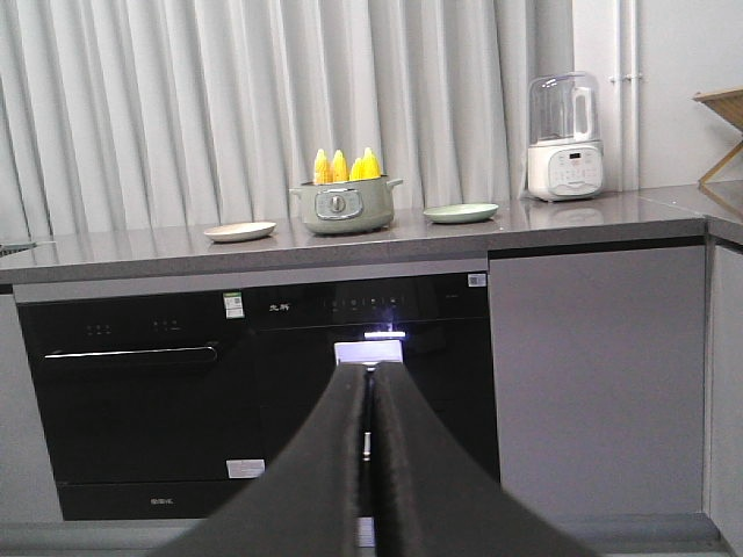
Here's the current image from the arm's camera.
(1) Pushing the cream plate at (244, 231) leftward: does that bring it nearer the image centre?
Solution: no
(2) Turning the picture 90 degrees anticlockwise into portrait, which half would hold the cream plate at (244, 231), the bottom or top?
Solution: bottom
